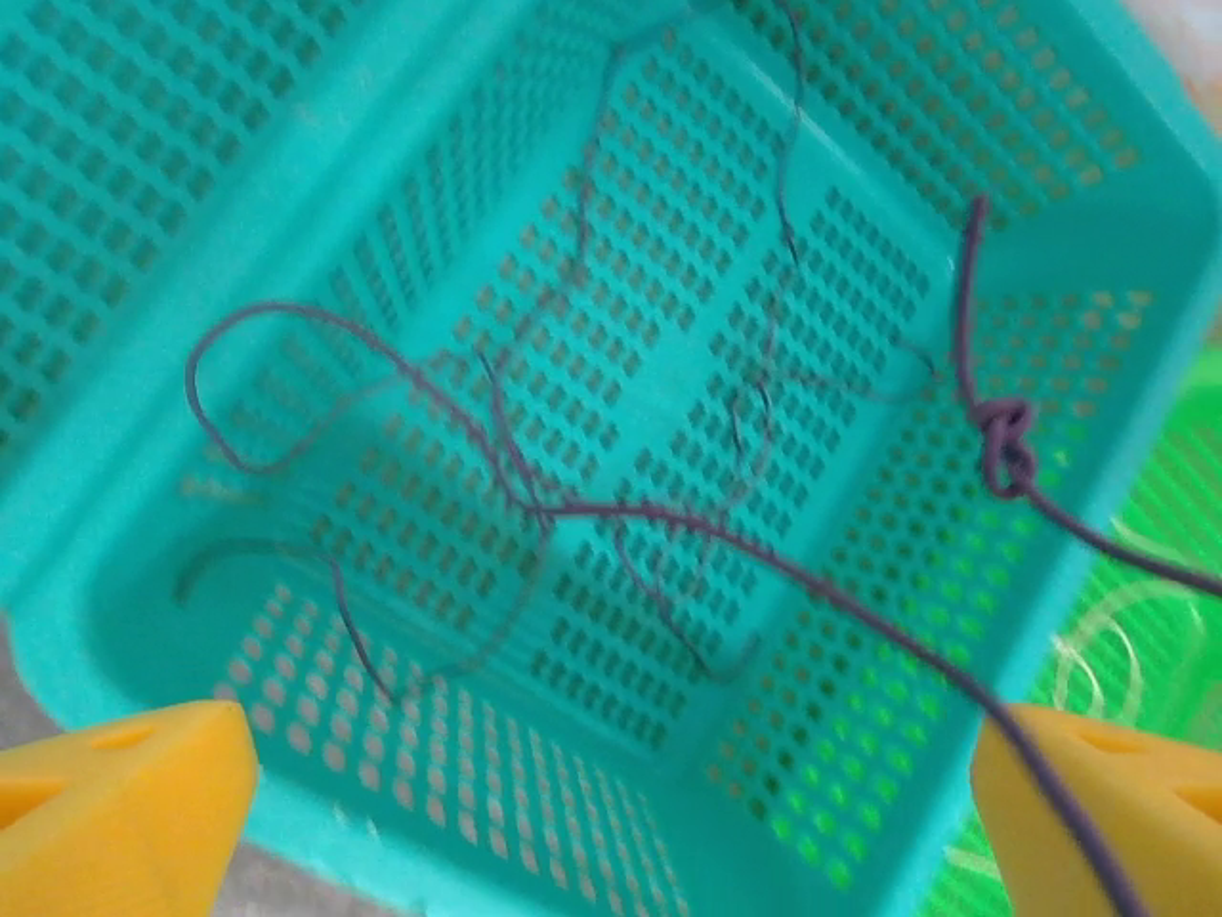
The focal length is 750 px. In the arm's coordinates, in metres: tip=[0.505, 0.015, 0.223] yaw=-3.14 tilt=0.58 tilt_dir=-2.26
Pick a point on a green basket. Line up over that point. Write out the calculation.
Green basket: pixel (1144, 650)
Where the gripper would land: (409, 551)
Error right in the image ≈ 0.398 m
Error up in the image ≈ -0.080 m
Image right, in the arm's axes = (cos(yaw), sin(yaw)) = (cos(-3.14), sin(-3.14)) = (-1.000, -0.002)
Image up, in the arm's axes = (-sin(yaw), cos(yaw)) = (0.002, -1.000)
Move = error right * image right + error up * image up = 0.398 * (-1.000, -0.002) + (-0.080) * (0.002, -1.000) = (-0.398, 0.079) m
New position = tip + move = (0.505, 0.015) + (-0.398, 0.079) = (0.107, 0.094) m
Distance to move = sqrt((-0.398)^2 + 0.079^2) = 0.406 m
Lined up to begin with (within 0.02 m)? 0.406 >= 0.02, so no
